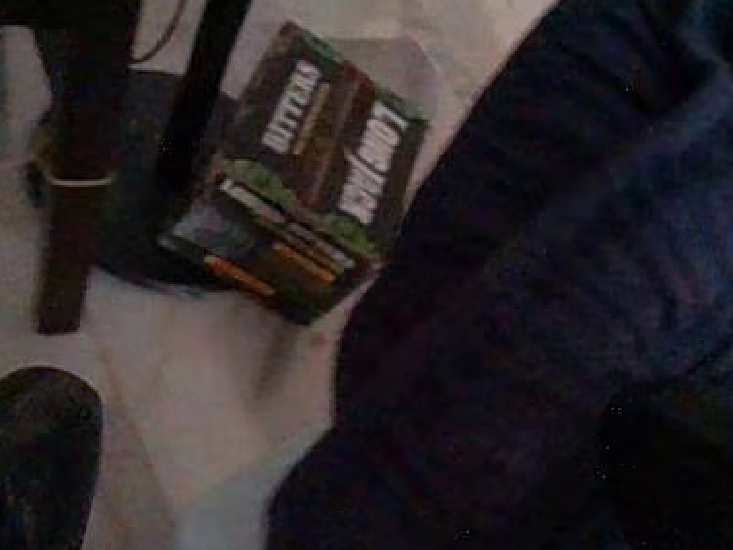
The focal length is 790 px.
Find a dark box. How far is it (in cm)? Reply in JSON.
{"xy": [294, 214], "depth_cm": 77.2}
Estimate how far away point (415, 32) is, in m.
1.209
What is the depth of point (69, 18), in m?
0.457
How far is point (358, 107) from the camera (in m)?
0.864
